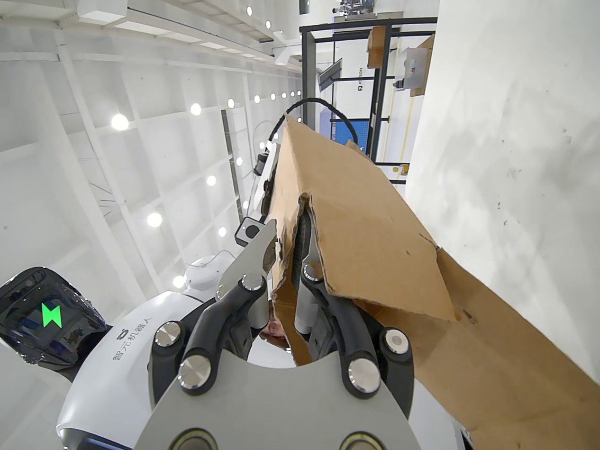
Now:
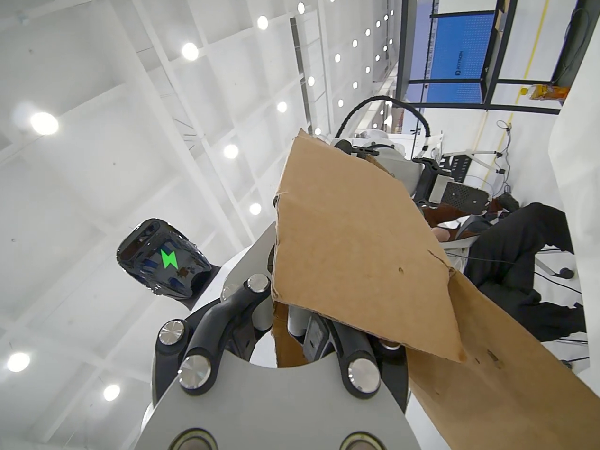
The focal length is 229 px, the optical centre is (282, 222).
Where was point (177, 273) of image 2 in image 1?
[62, 337]
